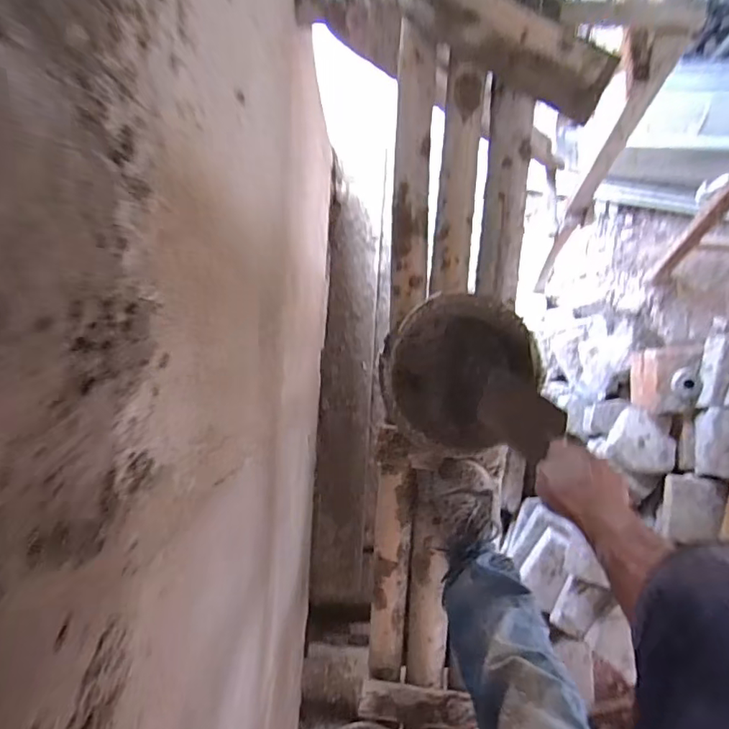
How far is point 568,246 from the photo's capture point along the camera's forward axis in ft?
7.39

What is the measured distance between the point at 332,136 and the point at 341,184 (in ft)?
0.56

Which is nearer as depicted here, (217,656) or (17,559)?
(17,559)

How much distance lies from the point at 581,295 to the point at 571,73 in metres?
1.45

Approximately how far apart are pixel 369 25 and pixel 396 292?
534mm

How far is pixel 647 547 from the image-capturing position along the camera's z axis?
416 millimetres

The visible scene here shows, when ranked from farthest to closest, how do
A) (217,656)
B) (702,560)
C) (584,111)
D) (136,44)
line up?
(584,111) → (217,656) → (136,44) → (702,560)

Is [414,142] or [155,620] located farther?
[414,142]

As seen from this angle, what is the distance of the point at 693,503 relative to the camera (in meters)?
1.57

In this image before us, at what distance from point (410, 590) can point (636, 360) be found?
1.27 metres

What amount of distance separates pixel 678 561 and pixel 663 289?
2.19m

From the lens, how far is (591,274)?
2.25 metres

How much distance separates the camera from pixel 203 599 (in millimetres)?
622

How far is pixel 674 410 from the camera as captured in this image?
65.99 inches

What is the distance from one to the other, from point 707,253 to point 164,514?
7.834 ft

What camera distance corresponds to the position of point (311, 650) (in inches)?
80.59

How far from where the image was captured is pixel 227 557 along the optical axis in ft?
2.35

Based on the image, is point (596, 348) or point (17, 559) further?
point (596, 348)

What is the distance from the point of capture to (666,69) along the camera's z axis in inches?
43.66

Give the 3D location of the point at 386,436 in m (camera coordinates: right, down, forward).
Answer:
(0.039, 0.126, 0.983)

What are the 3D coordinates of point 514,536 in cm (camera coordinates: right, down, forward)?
(54.6, 62.7, 200.6)

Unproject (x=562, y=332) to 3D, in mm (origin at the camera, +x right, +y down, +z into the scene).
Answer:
(735, -118, 2053)

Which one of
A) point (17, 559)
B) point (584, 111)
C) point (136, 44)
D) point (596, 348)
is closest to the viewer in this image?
point (17, 559)
